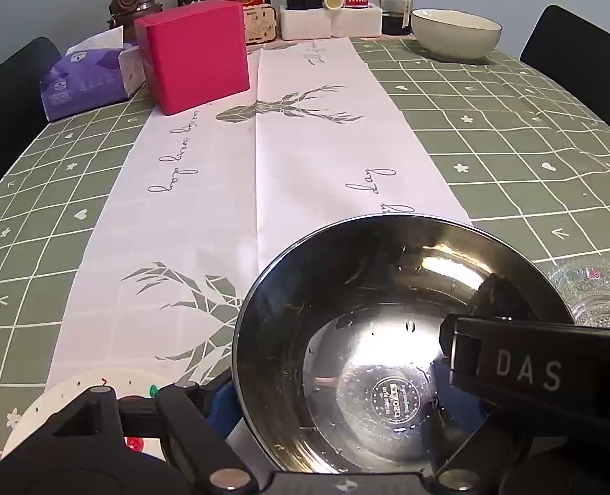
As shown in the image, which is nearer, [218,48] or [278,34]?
[218,48]

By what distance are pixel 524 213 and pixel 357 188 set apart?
0.432 feet

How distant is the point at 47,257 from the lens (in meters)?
0.27

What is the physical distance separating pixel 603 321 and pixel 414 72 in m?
0.41

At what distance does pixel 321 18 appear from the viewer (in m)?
0.61

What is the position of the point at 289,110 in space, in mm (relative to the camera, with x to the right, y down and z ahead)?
(-18, -146, 400)

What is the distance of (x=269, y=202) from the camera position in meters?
0.29

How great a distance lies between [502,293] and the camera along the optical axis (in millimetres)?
146

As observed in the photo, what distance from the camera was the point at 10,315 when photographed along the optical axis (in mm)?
225

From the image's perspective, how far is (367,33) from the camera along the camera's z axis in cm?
63.0

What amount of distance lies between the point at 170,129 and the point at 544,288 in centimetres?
38.7

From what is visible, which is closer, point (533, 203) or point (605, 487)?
point (605, 487)

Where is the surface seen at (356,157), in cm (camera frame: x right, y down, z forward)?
(4.3, -7.7, 32.5)

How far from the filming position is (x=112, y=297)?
0.760 ft

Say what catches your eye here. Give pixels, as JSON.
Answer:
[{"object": "painted plate", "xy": [46, 415]}]

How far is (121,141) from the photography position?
1.283 feet

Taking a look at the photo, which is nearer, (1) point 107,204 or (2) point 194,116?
(1) point 107,204
